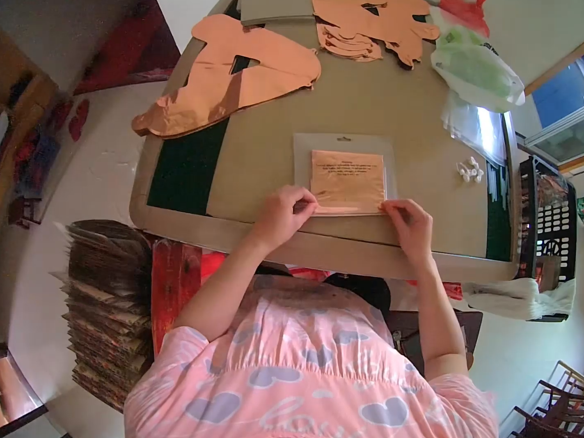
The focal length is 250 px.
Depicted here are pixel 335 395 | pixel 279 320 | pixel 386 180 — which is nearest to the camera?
pixel 335 395

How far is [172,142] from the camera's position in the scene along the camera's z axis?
46.1 centimetres

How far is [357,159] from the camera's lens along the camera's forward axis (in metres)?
0.451

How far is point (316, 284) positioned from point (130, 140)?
4.232 ft

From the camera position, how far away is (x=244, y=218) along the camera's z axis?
44.1cm

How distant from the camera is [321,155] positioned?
45.1 centimetres

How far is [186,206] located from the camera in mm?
445

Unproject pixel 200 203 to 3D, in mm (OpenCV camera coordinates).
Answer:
(-169, -29, 445)

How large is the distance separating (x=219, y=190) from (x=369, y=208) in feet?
0.914

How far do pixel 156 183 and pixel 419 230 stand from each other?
0.495 m

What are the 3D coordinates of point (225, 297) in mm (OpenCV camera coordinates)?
(-102, 120, 364)

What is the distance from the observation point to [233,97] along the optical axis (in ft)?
1.549

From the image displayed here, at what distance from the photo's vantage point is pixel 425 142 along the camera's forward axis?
472 millimetres

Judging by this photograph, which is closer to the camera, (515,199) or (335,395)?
(335,395)

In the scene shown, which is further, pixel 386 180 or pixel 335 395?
pixel 386 180

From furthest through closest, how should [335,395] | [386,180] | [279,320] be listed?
[386,180]
[279,320]
[335,395]

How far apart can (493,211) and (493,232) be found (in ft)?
0.176

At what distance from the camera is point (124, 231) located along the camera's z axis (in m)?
0.416

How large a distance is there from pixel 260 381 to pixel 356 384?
10.6 centimetres

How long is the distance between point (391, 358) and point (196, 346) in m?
0.261

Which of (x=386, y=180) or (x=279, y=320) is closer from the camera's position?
(x=279, y=320)

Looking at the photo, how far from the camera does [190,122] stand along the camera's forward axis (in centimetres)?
46.3

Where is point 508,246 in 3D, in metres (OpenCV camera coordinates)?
(0.532, 0.067, 0.452)
